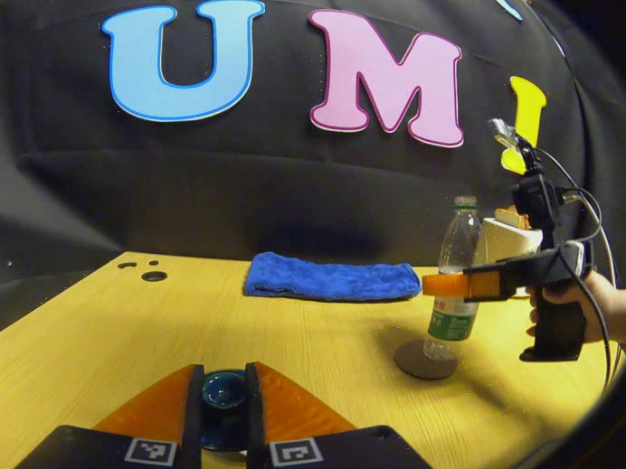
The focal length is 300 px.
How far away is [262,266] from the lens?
58.9 centimetres

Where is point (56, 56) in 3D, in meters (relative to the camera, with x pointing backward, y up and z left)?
(-0.332, 0.479, 0.511)

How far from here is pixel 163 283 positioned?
0.512 metres

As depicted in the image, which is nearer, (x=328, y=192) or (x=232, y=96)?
(x=232, y=96)

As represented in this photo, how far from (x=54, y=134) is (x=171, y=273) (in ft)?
1.548

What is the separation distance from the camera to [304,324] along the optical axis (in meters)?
0.438

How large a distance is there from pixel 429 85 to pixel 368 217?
0.360m

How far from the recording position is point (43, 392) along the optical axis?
6.51 inches

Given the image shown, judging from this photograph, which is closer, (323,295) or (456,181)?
(323,295)

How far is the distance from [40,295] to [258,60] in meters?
0.843

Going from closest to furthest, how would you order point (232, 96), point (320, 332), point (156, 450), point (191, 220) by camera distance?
1. point (156, 450)
2. point (320, 332)
3. point (232, 96)
4. point (191, 220)

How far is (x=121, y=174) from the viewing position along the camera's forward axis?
1.676 ft

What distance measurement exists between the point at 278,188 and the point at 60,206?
532 millimetres

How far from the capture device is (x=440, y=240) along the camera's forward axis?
68.6 cm

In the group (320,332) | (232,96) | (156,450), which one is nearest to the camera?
(156,450)

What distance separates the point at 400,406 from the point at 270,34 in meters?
0.685

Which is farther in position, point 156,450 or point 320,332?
point 320,332

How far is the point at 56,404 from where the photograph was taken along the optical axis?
0.160 meters

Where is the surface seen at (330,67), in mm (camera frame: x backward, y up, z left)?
(-475, 357, -62)

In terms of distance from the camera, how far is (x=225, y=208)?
58.8 centimetres

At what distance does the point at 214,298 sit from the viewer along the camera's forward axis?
1.593ft

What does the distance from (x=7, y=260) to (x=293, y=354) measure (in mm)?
720

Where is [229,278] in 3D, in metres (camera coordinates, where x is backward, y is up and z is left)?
(-0.577, -0.106, 0.171)
